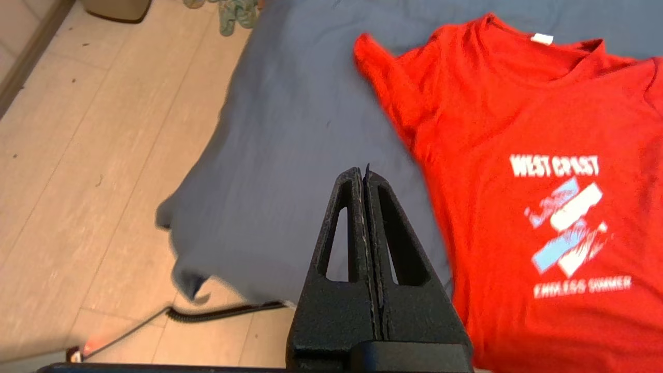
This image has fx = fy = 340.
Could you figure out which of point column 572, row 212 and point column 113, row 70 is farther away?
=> point column 113, row 70
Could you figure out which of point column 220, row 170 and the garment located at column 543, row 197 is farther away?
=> the garment located at column 543, row 197
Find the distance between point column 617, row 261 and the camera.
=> 42.5 centimeters
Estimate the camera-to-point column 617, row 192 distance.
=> 44.9 centimeters
